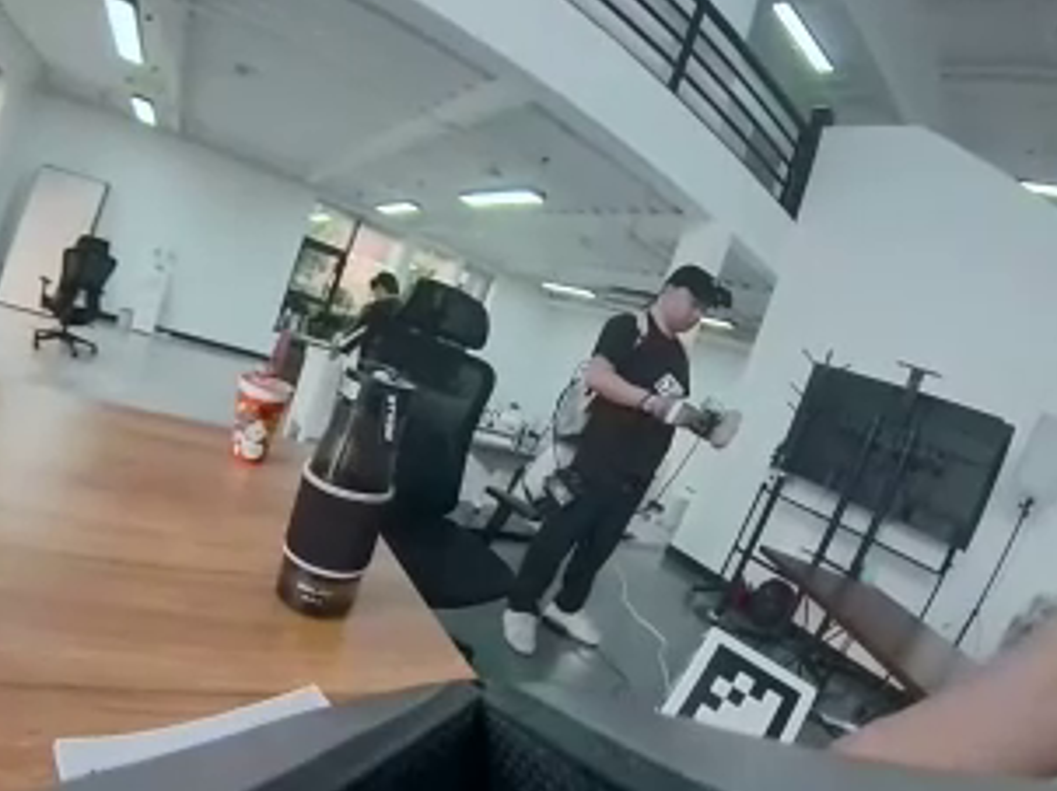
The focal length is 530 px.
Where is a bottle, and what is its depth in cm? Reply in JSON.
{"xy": [344, 491], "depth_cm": 48.1}
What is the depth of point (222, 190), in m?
5.331
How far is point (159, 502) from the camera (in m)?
0.606
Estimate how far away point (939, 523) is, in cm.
218.7
